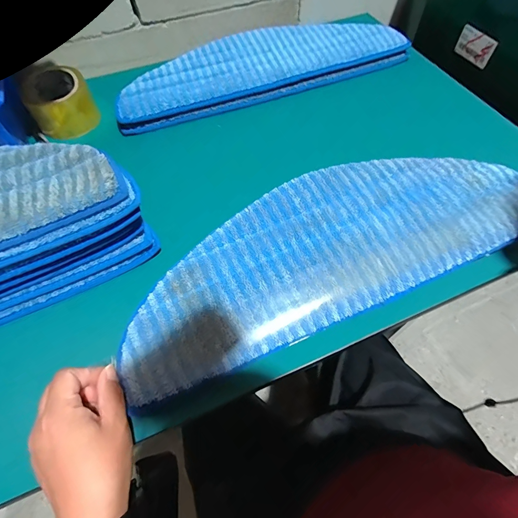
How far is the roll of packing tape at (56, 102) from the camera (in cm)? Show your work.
Opposite edges: (41, 67), (74, 138)
Actual size ≈ 12.2 cm
Size in the image = sqrt((74 - 41)^2 + (138 - 67)^2) = 78 px
Focal length ≈ 320 px
Depth = focal length * actual size / size in the image = 320 * 12.2 / 78 = 50.1 cm
